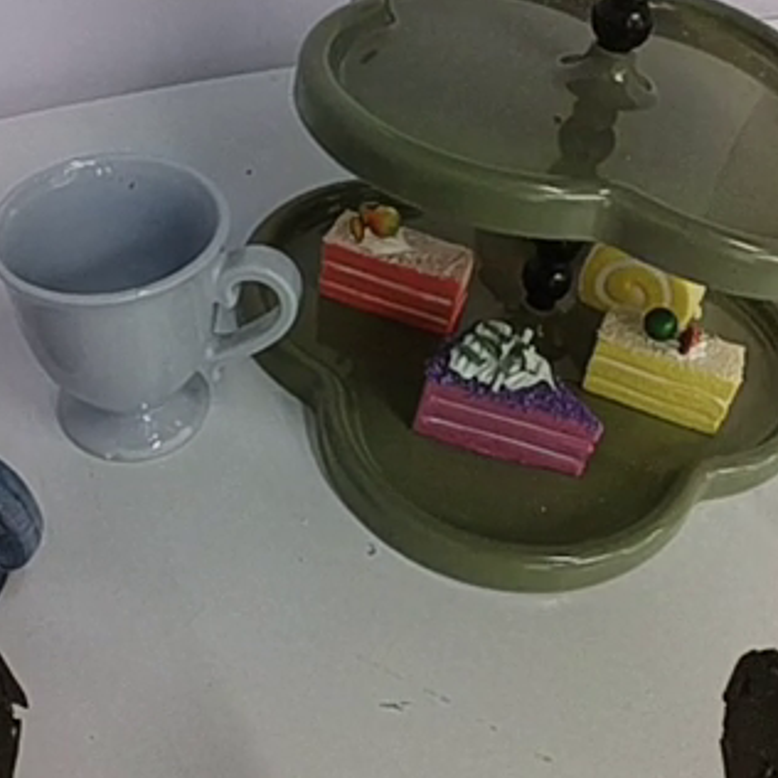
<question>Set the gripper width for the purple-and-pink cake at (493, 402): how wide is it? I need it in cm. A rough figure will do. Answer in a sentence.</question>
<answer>The purple-and-pink cake at (493, 402) has a width of 5 centimetres.</answer>
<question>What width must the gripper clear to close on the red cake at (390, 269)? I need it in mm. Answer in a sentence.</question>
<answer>The breadth of the red cake at (390, 269) is about 40 millimetres.</answer>
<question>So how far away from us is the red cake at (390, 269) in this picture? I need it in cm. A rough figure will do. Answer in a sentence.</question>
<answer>The red cake at (390, 269) has a depth from the camera of 37 centimetres.</answer>
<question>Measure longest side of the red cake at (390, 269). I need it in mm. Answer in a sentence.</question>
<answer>Based on the photo, the length of the red cake at (390, 269) is estimated at 68 millimetres.</answer>
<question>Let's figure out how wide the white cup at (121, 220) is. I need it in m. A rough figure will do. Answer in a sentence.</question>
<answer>The physical width of the white cup at (121, 220) comes out to 0.10 metres.</answer>
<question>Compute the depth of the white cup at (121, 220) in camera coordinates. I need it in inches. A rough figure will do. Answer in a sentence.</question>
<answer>Seen from the camera, the white cup at (121, 220) lies at a depth of 13 inches.</answer>
